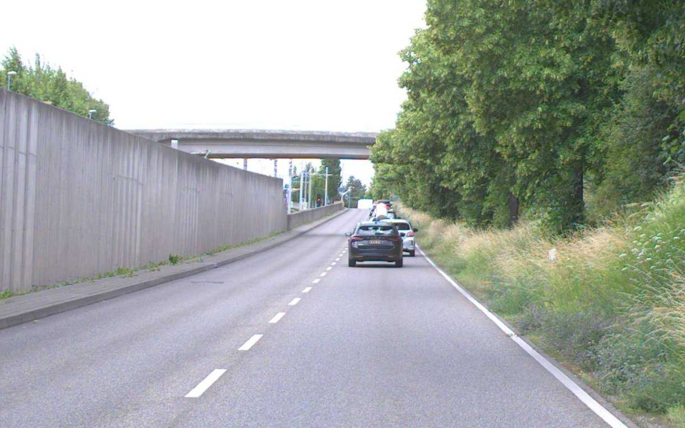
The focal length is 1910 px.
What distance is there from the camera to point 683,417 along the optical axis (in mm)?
15054

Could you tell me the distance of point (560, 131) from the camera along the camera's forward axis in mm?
39253

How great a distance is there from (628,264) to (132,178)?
62.5 feet

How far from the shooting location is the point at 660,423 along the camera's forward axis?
1491 cm

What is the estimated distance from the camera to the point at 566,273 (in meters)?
30.1

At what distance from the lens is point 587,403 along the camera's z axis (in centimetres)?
1629

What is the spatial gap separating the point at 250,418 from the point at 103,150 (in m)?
25.0

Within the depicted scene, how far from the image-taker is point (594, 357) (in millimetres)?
20323

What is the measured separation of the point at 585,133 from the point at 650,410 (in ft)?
82.1

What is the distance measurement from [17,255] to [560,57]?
13.3 meters

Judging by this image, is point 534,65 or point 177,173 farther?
point 177,173

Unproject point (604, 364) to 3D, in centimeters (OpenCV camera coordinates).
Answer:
(272, 155, 1972)

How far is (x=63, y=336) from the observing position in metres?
24.6

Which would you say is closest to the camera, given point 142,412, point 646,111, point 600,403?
point 142,412

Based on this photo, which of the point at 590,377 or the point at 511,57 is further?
the point at 511,57

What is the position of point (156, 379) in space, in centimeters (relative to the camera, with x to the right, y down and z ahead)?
(-177, 156, 1822)

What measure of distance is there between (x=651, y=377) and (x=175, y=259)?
36.6 metres

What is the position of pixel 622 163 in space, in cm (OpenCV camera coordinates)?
(569, -103, 3885)

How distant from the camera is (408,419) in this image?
14.8 metres

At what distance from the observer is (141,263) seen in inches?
1788

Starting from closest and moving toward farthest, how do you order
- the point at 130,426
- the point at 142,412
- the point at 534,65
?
the point at 130,426
the point at 142,412
the point at 534,65

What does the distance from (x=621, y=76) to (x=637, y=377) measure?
22582mm
